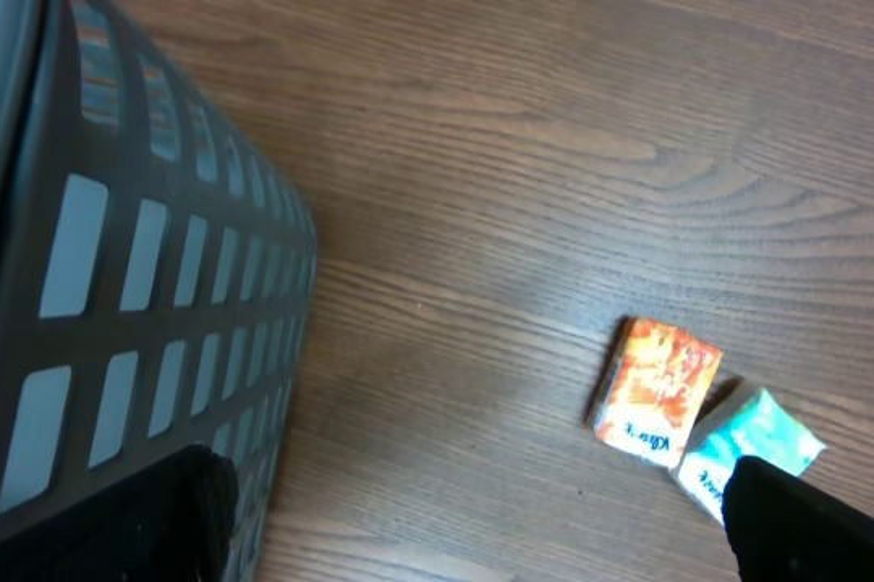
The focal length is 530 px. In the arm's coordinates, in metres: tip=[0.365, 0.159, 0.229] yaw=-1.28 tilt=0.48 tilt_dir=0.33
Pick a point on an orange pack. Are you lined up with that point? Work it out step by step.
Orange pack: pixel (664, 364)
Where the gripper would land: (480, 357)
Offset right in the image ≈ 0.106 m
Offset up in the image ≈ -0.001 m
Image right, in the arm's axes = (cos(yaw), sin(yaw)) = (cos(-1.28), sin(-1.28)) = (0.287, -0.958)
Image up, in the arm's axes = (-sin(yaw), cos(yaw)) = (0.958, 0.287)
Move = offset right × image right + offset up × image up = 0.106 × (0.287, -0.958) + (-0.001) × (0.958, 0.287) = (0.029, -0.102) m
Target = tip + move = (0.365, 0.159) + (0.029, -0.102) = (0.394, 0.057) m
Distance to move = √(0.029² + (-0.102)²) = 0.106 m
Lined up (within 0.02 m)? 0.106 ≥ 0.02, so no
